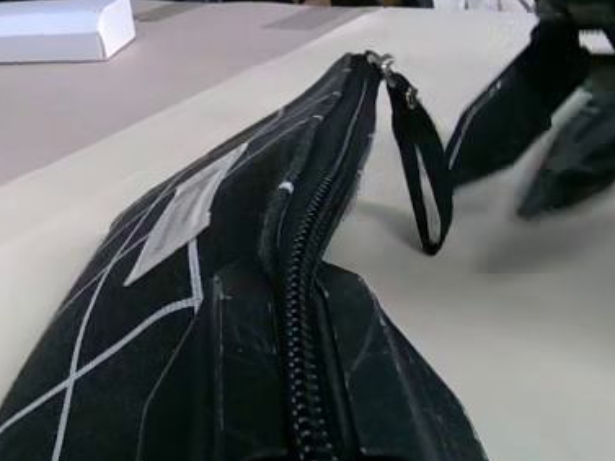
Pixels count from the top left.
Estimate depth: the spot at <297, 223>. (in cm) Approx. 9.4 cm
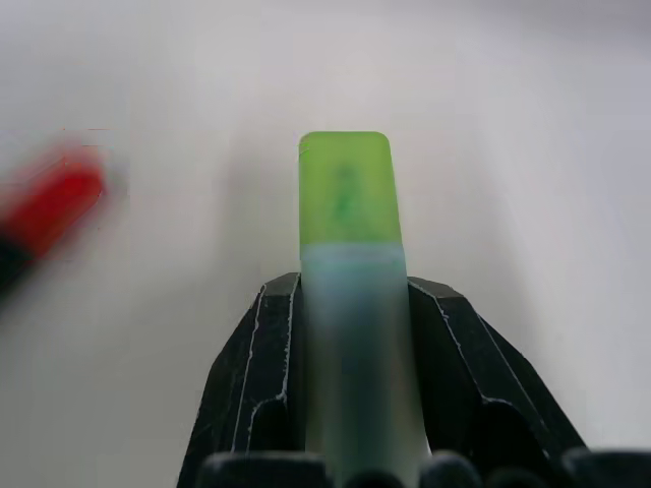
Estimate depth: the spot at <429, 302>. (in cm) Approx. 7.7 cm
